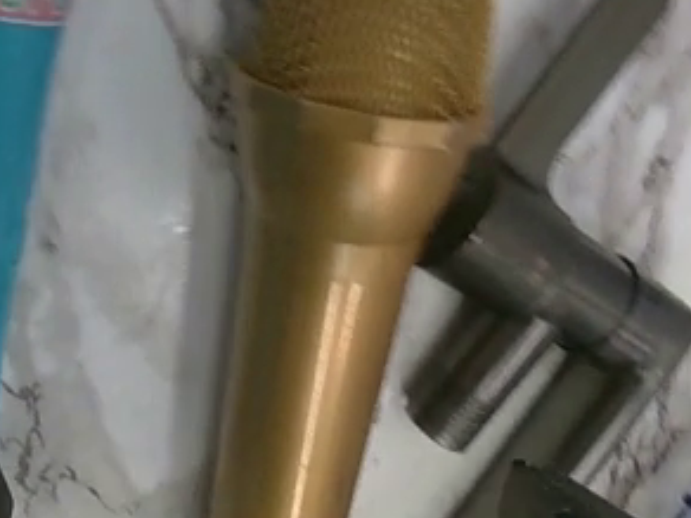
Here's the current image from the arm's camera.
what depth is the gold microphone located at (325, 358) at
approximately 18.9 centimetres
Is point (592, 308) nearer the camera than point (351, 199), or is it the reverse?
point (351, 199)
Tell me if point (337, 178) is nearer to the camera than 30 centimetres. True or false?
true
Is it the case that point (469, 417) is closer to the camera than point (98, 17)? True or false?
false
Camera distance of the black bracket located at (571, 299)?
approximately 21.9 centimetres
